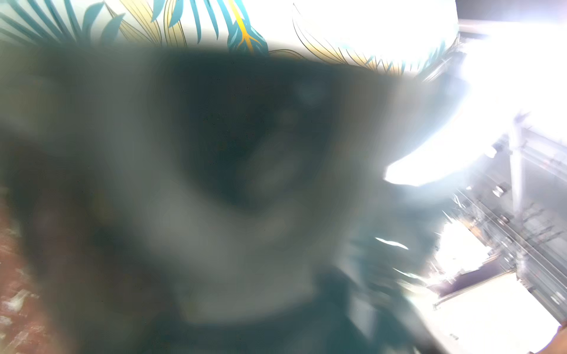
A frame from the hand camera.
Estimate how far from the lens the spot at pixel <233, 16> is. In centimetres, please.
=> about 52.9 cm
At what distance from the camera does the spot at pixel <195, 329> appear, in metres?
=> about 0.080 m
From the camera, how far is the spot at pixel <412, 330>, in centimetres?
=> about 6.6 cm
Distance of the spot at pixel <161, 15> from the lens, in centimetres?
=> about 50.7 cm
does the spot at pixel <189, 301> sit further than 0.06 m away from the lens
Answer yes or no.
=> yes
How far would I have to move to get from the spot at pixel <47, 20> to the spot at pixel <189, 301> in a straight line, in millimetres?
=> about 773 mm
